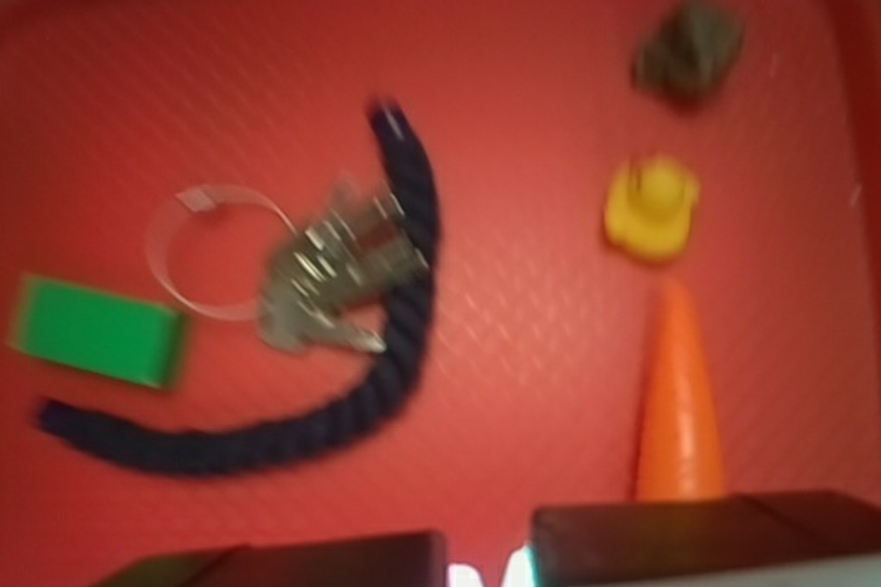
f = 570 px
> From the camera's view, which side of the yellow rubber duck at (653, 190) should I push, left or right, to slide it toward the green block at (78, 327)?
right
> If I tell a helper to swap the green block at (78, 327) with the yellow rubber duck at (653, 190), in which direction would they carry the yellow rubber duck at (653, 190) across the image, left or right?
left
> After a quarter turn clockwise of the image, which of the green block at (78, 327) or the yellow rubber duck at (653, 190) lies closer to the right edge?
the yellow rubber duck
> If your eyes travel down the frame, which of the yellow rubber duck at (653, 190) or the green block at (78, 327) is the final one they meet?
the green block
